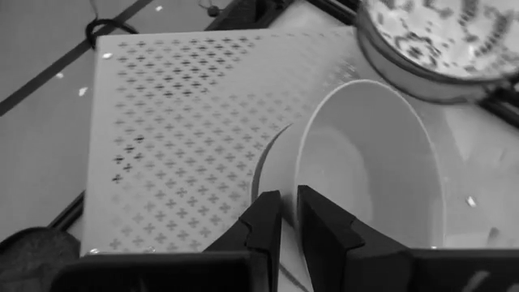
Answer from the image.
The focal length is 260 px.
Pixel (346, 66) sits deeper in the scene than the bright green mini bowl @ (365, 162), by 9 cm.
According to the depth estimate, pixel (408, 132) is 16 cm from the camera.
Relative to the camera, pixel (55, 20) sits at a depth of 133 cm.
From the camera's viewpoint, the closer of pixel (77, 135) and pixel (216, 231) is pixel (216, 231).
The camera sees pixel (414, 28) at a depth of 20 cm.
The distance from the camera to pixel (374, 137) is 16 cm.
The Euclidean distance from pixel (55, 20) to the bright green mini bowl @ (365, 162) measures 175 cm.
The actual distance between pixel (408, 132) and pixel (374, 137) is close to 2 cm.
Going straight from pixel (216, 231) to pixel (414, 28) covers 21 cm.
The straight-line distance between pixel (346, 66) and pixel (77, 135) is 128 cm.
